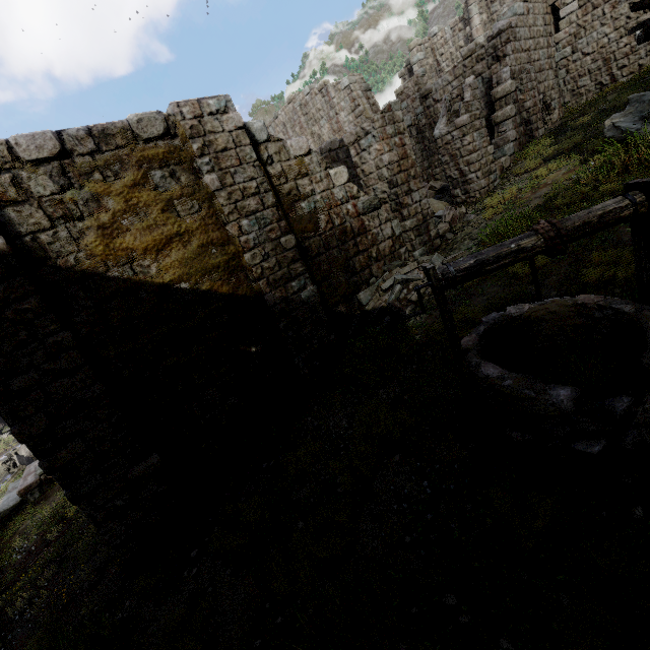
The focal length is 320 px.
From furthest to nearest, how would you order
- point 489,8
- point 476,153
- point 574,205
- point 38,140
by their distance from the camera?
point 489,8, point 476,153, point 574,205, point 38,140

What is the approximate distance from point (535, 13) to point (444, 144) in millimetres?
9788

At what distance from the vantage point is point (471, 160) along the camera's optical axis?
1211cm

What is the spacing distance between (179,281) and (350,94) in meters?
20.5

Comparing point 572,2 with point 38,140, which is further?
point 572,2

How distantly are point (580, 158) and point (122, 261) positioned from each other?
12.4 meters

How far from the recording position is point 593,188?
7.63 metres

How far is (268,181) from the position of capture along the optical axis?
7.27m

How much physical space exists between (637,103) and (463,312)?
27.5 ft

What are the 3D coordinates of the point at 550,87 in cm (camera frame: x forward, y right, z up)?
(1659, 1154, 1211)

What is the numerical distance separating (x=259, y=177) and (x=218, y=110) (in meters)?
1.43

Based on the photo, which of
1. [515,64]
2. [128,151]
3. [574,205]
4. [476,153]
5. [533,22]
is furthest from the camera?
[533,22]

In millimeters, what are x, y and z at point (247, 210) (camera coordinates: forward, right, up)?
(6977, -1668, 2453)

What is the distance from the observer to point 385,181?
9.82 meters

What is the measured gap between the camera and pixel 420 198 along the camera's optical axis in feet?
33.8

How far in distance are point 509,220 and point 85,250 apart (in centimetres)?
929

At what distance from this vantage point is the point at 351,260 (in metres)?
9.12

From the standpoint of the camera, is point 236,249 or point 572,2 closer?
point 236,249

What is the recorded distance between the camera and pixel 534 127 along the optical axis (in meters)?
14.7

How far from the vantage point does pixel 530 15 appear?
15039 millimetres

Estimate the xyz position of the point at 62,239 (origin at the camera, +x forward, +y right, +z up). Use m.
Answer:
(5.50, -4.44, 1.45)

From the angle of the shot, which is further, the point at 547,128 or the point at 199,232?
the point at 547,128

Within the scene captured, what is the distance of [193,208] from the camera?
21.9 ft
